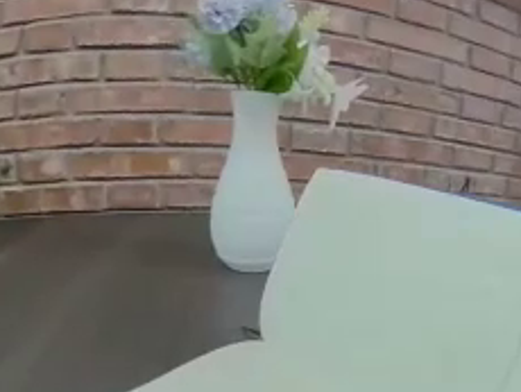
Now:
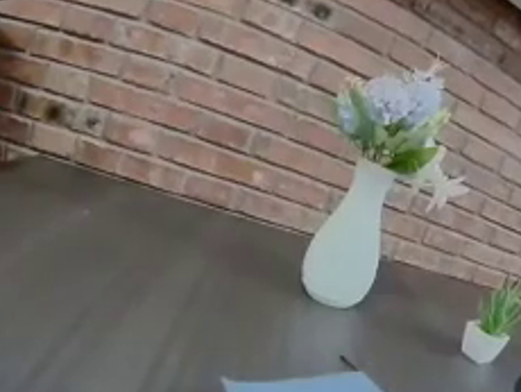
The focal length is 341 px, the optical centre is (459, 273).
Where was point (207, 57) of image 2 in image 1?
[89, 62]
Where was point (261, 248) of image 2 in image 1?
[185, 234]
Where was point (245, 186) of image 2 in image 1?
[166, 179]
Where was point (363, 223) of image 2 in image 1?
[262, 168]
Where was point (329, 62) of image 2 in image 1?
hidden
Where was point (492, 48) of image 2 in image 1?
out of view
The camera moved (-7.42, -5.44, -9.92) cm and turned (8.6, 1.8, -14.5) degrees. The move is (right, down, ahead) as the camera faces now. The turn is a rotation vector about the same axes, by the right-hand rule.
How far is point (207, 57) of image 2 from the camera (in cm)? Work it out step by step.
Match in image 1: (89, 62)
Lens distortion: too large to triangulate
Estimated depth: about 50.4 cm
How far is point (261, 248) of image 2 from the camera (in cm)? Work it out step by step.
Match in image 1: (185, 234)
Lens distortion: too large to triangulate
Estimated depth: about 54.3 cm
